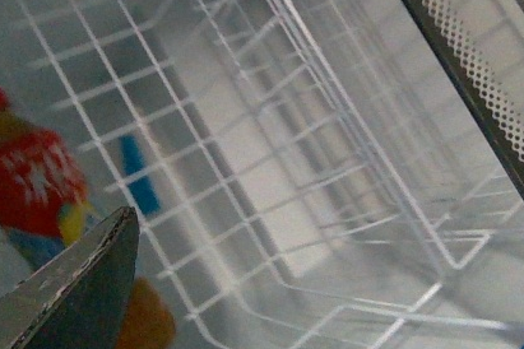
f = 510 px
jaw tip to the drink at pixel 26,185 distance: 0.305 m.
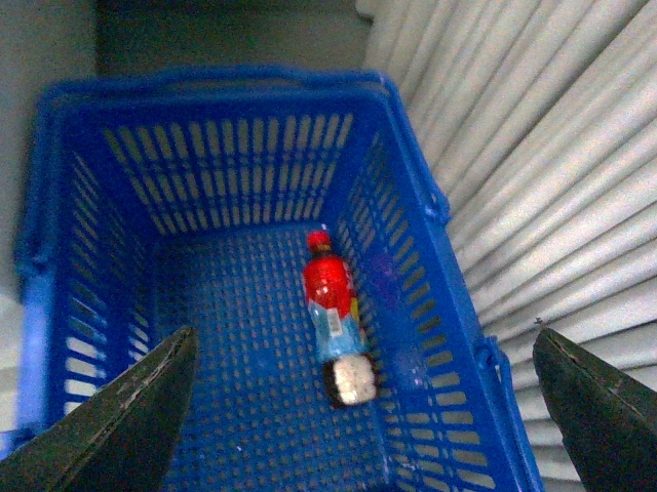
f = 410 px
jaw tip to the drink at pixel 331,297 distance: 0.429 m.
